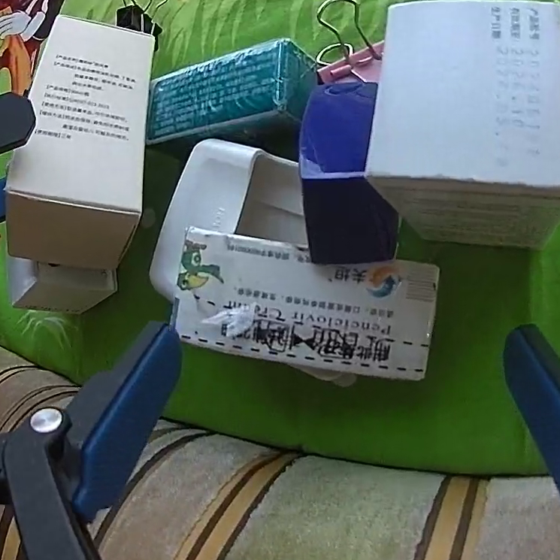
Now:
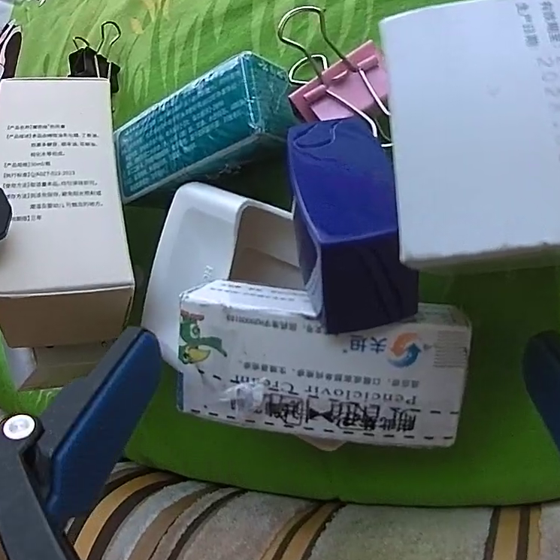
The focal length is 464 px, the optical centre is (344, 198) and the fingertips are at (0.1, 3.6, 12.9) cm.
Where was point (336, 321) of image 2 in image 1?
[322, 252]
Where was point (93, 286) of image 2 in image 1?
[104, 205]
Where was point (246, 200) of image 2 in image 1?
[259, 150]
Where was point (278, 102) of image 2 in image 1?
[303, 84]
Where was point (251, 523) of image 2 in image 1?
[215, 458]
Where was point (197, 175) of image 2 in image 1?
[218, 134]
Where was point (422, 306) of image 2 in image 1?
[401, 251]
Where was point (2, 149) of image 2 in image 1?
[48, 73]
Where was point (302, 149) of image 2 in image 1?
[315, 105]
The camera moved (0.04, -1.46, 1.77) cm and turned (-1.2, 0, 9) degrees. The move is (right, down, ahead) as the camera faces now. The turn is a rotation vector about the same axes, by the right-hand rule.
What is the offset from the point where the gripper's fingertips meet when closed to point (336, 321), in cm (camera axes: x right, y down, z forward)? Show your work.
Match in image 1: (322, 252)
Lens distortion: small
Corrected for the turn = (322, 252) rotated by (1.2, 0, -9) degrees = (330, 245)
Shift in y = 245 - 321 = -76 px
Pixels from centre = 245 - 198 = 47 px
Depth = (focal length × move down - pixels from centre × move ahead) / shift = (464 × (-1.46) - 47 × 1.77) / (-76) = (-677.44 - 83.19) / (-76) = -760.63 / (-76) = 10.0 cm
Right of the camera = (x - centre x) × depth / focal length = (336 - 344) × 10.0 / 464 = -0.2 cm
Down from the camera = (y - centre y) × depth / focal length = (321 - 198) × 10.0 / 464 = 2.7 cm
Offset = (right, down, depth) - fingertips = (-0.2, 2.7, 10.0) - (0.1, 3.6, 12.9) = (-0.3, -0.9, -2.9) cm
Between the fingers? maybe
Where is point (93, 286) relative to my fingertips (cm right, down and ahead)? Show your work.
Match in image 1: (104, 205)
Lens distortion: too large to triangulate
Depth by eye ≈ 12.6 cm
Right of the camera ≈ -7.7 cm
Down from the camera ≈ 2.7 cm
Offset = (right, down, depth) - fingertips = (-7.7, 2.7, 12.6) - (0.1, 3.6, 12.9) = (-7.8, -0.9, -0.3) cm
Between the fingers? no
